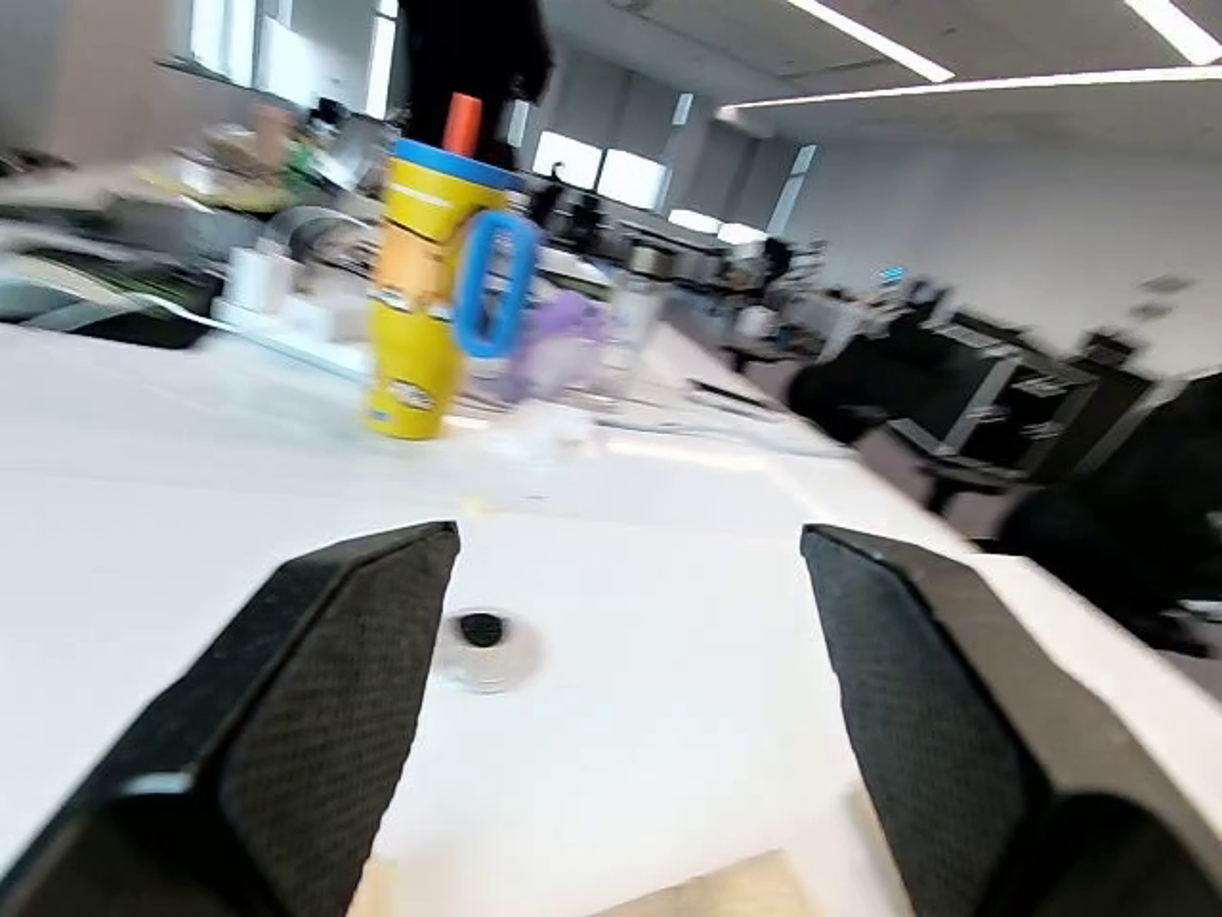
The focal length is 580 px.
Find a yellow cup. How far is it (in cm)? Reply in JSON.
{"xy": [440, 190], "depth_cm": 39.1}
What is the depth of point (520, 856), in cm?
20.6
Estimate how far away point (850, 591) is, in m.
0.08
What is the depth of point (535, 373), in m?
0.62
